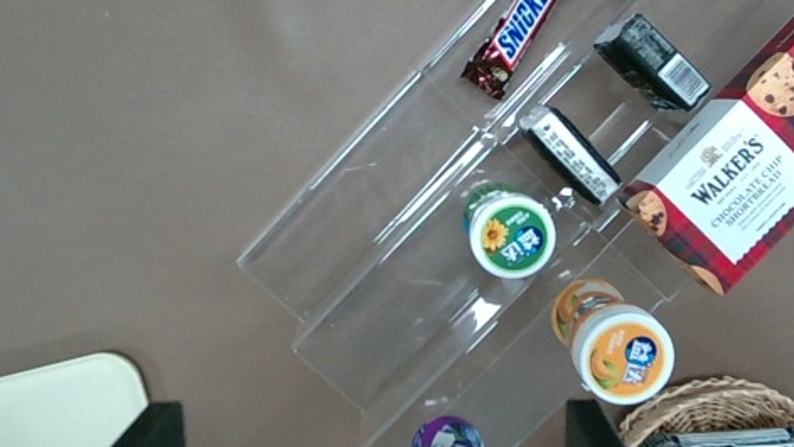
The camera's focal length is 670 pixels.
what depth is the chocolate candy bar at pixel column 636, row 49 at 17.2 inches
